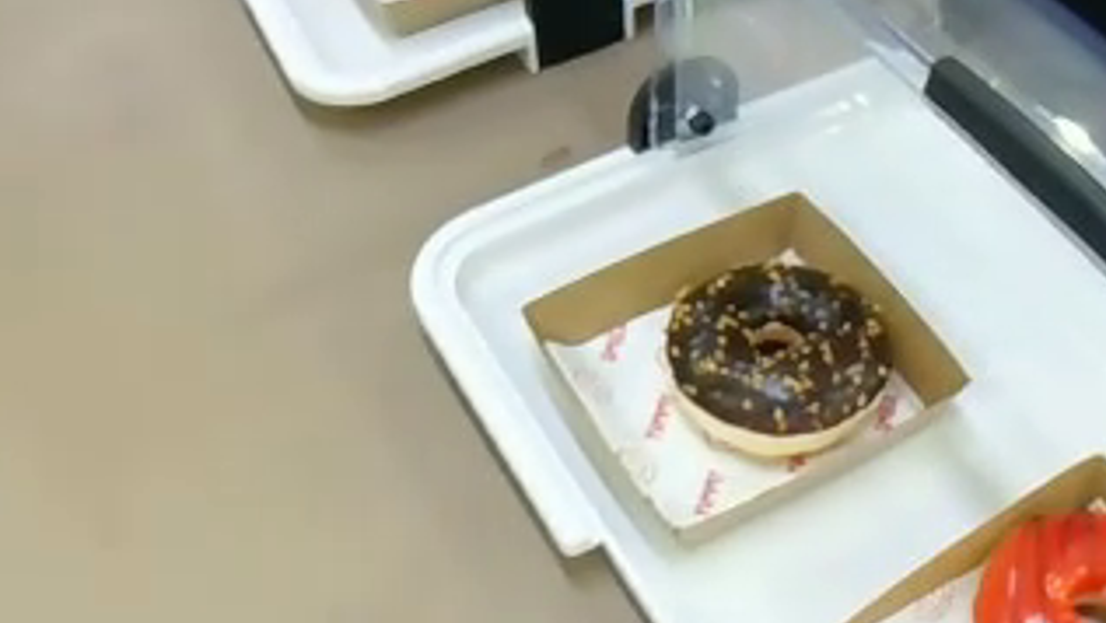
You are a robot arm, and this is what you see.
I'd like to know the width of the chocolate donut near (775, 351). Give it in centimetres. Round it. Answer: I'd say 9 centimetres.
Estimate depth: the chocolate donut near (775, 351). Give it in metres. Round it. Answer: Roughly 0.51 metres from the viewpoint.
